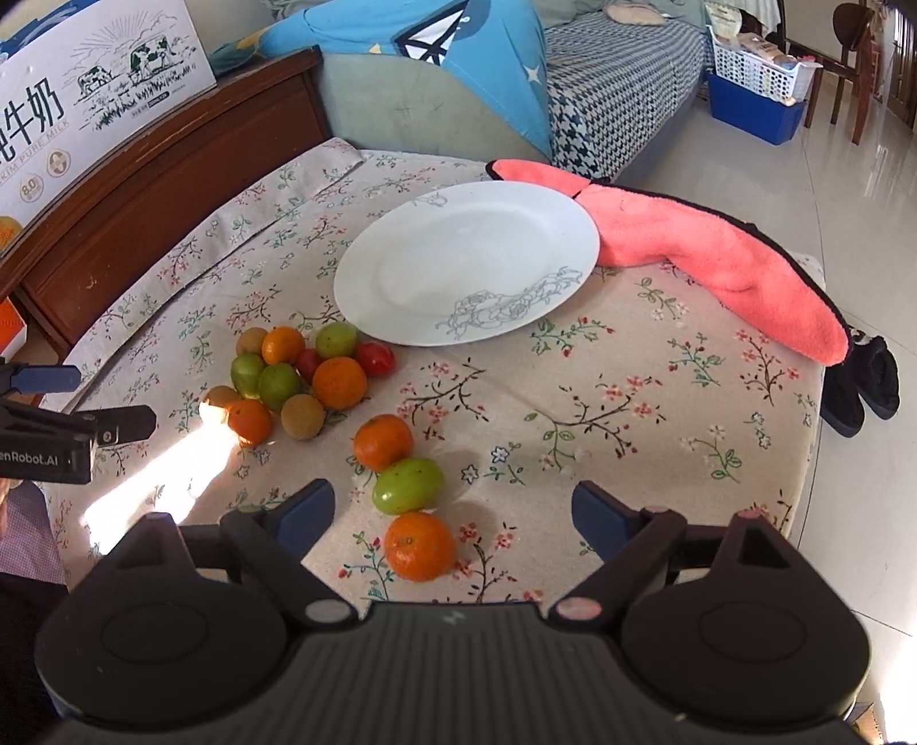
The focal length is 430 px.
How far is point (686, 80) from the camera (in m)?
0.92
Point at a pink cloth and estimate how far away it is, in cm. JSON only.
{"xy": [717, 258], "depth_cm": 24.7}
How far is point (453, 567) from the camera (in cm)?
19.5
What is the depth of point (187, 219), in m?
0.40
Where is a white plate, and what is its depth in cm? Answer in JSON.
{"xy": [459, 270], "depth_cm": 31.5}
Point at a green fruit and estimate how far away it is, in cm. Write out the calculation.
Position in the image: (408, 486)
Opposite edges: (371, 495), (443, 476)
Size in the image = √((443 − 371)² + (495 − 476)²) = 74 px
True size ≈ 3.7 cm
Depth = focal length × true size / size in the image = 430 × 3.7 / 74 = 21.5 cm
